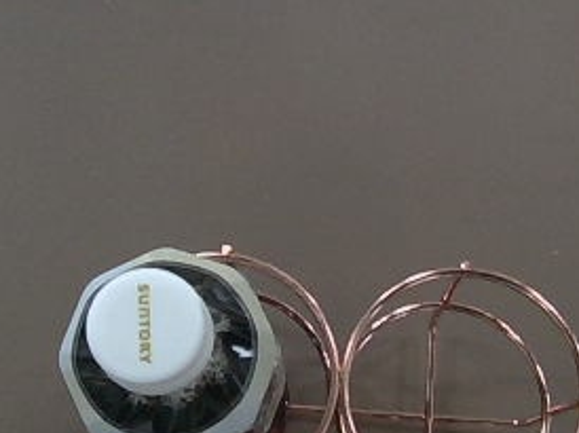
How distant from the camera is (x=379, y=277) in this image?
1.545 feet

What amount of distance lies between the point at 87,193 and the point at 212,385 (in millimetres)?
192

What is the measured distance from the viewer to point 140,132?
483 mm

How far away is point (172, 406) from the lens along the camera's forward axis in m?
0.308

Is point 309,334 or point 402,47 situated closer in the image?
point 309,334

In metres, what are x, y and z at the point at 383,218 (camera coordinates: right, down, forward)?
(0.046, 0.001, 0.478)

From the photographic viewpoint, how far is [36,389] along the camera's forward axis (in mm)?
451

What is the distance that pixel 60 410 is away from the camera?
0.449 metres

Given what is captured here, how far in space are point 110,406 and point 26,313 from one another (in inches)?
6.46

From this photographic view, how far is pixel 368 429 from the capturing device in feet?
1.485

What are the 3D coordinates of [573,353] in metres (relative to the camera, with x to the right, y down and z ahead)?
(0.136, 0.066, 0.465)

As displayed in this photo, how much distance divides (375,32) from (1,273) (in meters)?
0.218

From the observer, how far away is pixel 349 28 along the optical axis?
50.1 cm

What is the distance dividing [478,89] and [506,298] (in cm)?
10.6

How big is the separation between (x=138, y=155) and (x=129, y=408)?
0.194 meters

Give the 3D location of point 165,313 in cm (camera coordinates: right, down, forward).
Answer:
(-3.7, 2.9, 29.6)

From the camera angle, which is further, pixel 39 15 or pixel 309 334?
pixel 39 15

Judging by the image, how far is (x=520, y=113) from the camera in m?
0.494

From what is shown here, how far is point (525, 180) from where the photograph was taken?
486mm

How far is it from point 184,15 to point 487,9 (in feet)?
0.501
